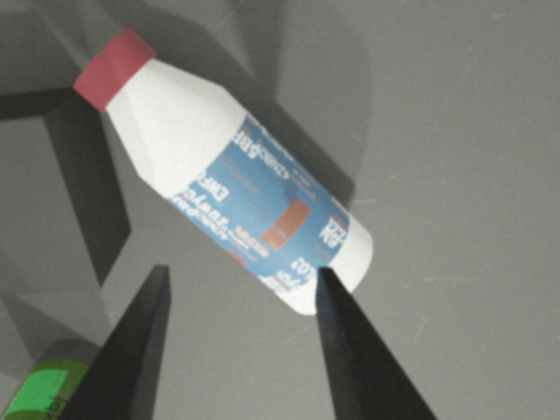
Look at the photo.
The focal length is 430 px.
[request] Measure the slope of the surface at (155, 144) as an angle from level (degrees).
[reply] Roughly 23 degrees.
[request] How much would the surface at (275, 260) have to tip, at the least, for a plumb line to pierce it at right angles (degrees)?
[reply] Roughly 9 degrees.
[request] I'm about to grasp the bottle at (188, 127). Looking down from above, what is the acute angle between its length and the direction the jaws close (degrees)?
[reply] Roughly 44 degrees.
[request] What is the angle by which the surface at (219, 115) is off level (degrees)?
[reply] Roughly 58 degrees.
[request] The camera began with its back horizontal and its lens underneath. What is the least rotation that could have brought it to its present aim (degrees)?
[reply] Roughly 30 degrees.
